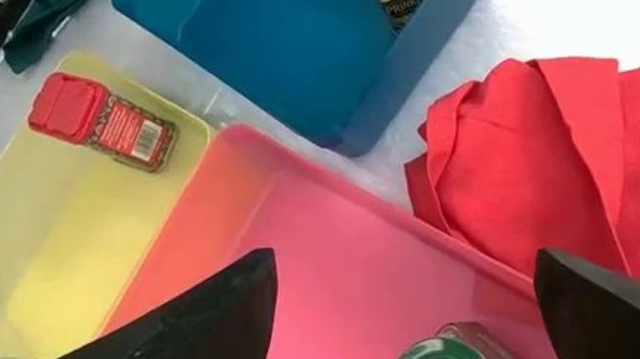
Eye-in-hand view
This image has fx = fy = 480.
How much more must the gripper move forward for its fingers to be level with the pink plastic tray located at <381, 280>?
17.6 cm
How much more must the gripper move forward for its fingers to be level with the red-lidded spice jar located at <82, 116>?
23.4 cm
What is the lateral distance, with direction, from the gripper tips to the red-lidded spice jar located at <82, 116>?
left by 20.9 cm
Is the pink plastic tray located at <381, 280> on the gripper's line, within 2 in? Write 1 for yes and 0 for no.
0
